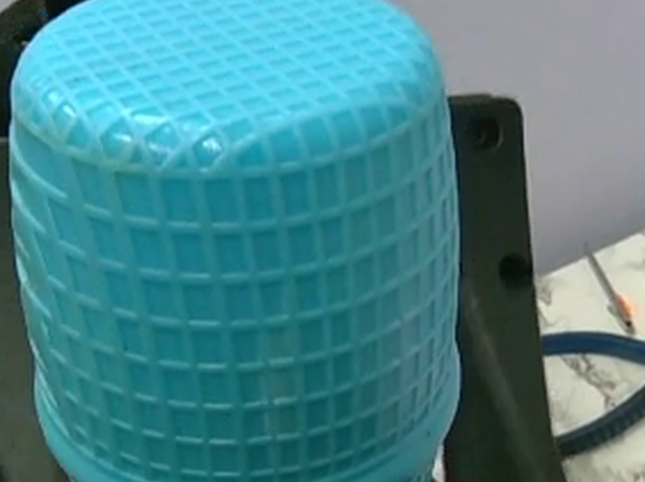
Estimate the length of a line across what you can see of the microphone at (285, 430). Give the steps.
Actual size ≈ 4.1 cm
Edges: (49, 442), (448, 423)
Apparent size = √((448 − 49)² + (442 − 423)²) = 399 px
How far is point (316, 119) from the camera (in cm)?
6.8
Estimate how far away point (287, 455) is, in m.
0.082
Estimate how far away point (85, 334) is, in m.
0.079
